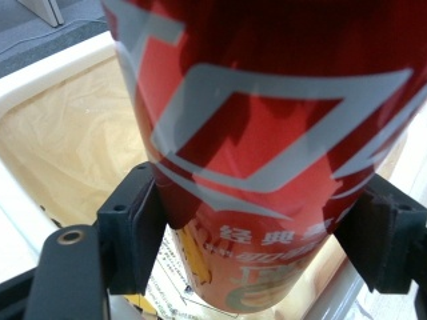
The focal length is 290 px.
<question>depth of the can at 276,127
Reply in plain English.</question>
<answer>Depth: 0.044 metres.</answer>
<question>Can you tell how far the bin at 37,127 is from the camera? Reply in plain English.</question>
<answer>Approximately 0.144 metres.</answer>
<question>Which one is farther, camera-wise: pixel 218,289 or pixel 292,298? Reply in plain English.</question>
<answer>Pixel 292,298 is the more distant one.</answer>
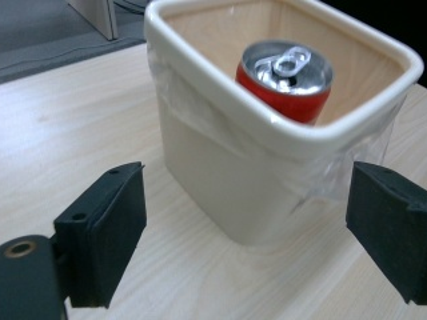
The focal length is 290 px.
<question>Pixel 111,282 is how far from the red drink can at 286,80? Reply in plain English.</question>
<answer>About 0.130 metres.</answer>
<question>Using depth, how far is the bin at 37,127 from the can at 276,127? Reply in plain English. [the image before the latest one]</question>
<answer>It's about 0.139 metres.</answer>
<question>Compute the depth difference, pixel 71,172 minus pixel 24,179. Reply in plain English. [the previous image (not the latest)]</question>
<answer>0.031 metres.</answer>
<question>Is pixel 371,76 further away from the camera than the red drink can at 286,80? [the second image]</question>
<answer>yes</answer>
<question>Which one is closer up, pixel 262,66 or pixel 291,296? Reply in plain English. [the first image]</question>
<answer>It looks like pixel 262,66 is nearer.</answer>
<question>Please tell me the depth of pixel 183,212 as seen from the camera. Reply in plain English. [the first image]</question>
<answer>Depth: 0.071 metres.</answer>
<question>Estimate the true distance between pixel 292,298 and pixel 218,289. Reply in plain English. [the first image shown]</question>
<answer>Somewhere around 0.154 metres.</answer>
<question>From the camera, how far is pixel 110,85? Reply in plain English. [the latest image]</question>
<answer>Approximately 0.374 metres.</answer>
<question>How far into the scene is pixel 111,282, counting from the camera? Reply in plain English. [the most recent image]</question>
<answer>Roughly 0.073 metres.</answer>
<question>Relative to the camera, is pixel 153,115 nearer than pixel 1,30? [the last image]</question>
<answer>yes</answer>
